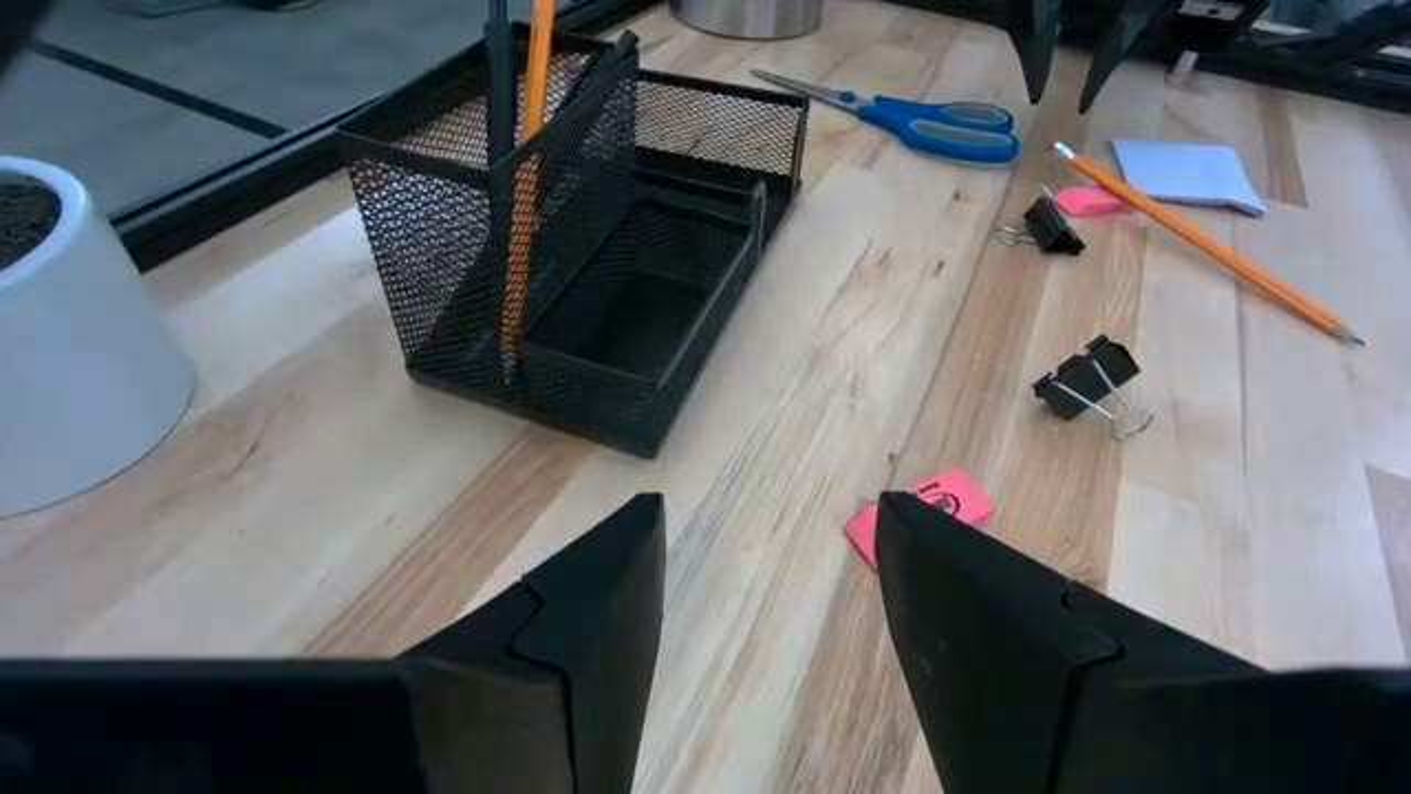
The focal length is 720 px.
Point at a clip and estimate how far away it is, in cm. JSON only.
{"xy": [1094, 371], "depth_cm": 27.0}
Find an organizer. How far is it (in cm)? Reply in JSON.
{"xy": [664, 155], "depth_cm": 39.7}
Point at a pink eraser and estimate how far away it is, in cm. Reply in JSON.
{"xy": [1085, 199], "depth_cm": 40.4}
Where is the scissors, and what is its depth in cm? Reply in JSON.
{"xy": [957, 131], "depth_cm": 43.6}
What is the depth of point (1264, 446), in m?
0.282
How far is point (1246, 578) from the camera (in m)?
0.238
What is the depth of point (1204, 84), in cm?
55.2
